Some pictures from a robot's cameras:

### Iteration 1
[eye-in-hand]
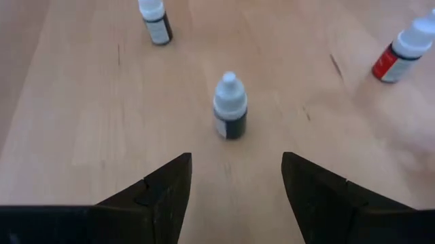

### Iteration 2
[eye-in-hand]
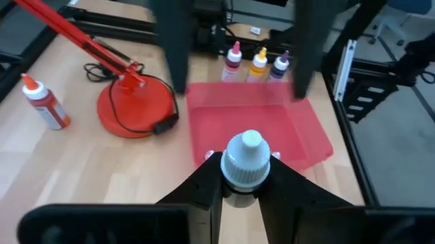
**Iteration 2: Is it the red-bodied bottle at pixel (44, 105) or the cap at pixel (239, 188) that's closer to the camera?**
the cap

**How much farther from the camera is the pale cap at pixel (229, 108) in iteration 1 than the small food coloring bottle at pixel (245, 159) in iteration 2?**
36 mm

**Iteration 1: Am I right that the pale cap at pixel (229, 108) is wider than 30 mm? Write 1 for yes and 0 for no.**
0

